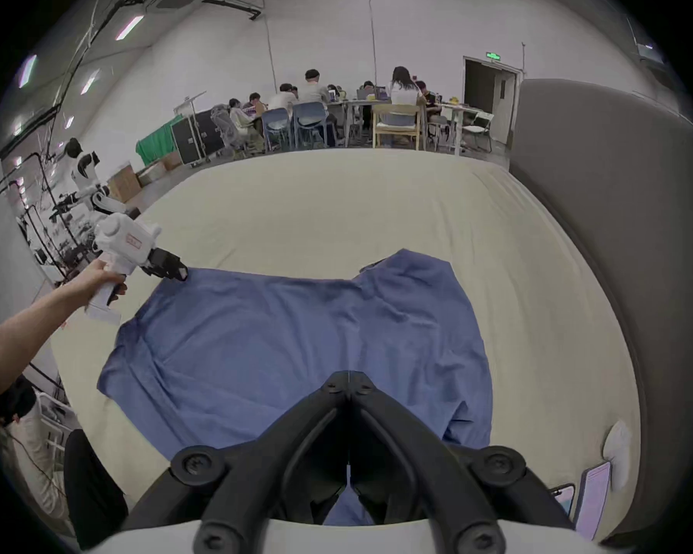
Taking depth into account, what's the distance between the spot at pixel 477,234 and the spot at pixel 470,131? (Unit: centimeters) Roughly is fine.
approximately 426cm
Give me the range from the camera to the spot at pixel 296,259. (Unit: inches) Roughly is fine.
approximately 17in
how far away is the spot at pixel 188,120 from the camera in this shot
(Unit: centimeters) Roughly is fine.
approximately 317cm
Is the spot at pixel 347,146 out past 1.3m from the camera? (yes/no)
yes
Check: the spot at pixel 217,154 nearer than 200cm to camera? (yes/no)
no
